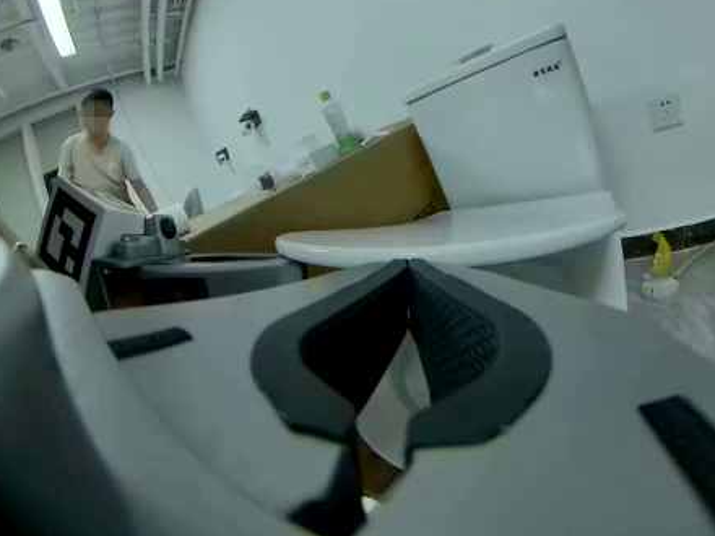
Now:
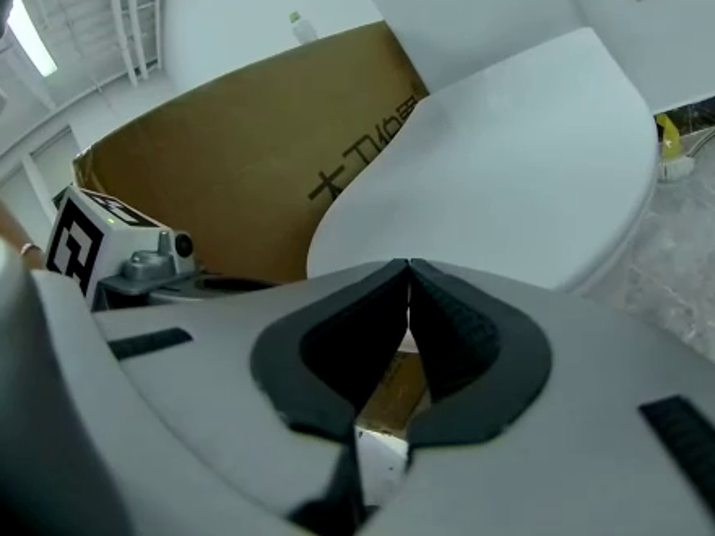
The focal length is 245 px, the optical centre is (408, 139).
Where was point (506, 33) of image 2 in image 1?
[531, 174]
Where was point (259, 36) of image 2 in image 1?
[282, 81]
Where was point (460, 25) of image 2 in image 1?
[489, 156]
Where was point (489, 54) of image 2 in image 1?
[512, 187]
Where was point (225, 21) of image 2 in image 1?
[251, 55]
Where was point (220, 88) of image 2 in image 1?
[259, 214]
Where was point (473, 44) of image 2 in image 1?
[498, 176]
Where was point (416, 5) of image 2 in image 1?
[451, 126]
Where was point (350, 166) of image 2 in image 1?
hidden
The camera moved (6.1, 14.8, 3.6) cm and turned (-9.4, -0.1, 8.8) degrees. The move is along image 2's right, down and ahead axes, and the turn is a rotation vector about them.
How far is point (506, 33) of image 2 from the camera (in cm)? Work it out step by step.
Same point in image 1: (531, 174)
Lens distortion: too large to triangulate
Estimated depth: about 40.2 cm
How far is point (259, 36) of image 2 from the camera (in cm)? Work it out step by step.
Same point in image 1: (282, 81)
Lens distortion: too large to triangulate
Estimated depth: about 115.2 cm
